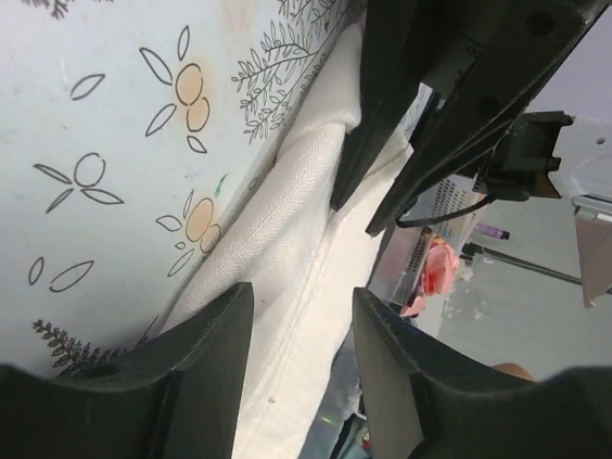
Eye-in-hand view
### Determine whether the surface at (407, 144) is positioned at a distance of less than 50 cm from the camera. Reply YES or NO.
YES

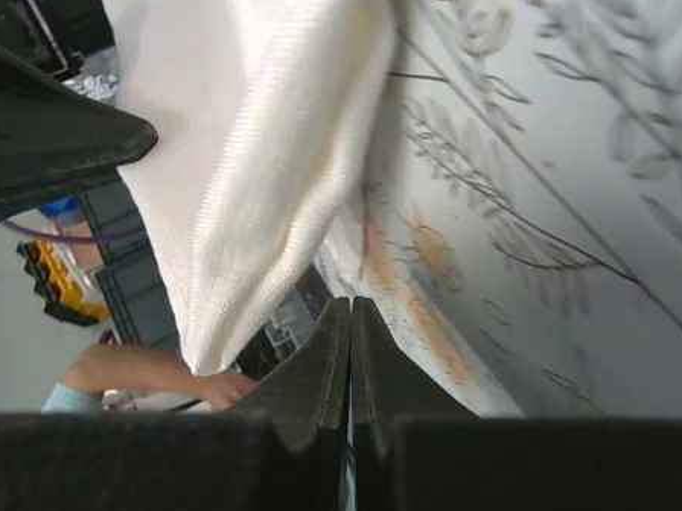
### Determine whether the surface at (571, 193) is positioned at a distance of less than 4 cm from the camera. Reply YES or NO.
NO

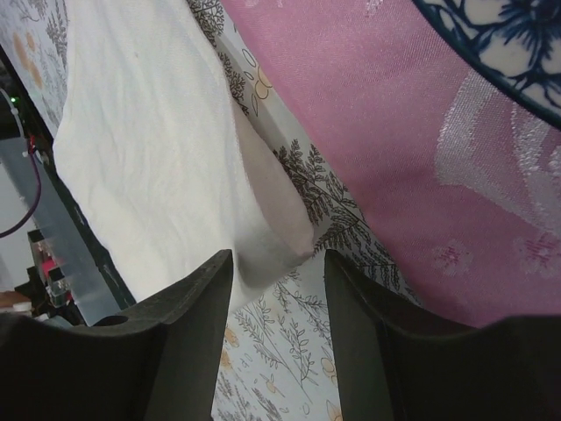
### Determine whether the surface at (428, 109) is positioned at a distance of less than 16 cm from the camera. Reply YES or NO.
YES

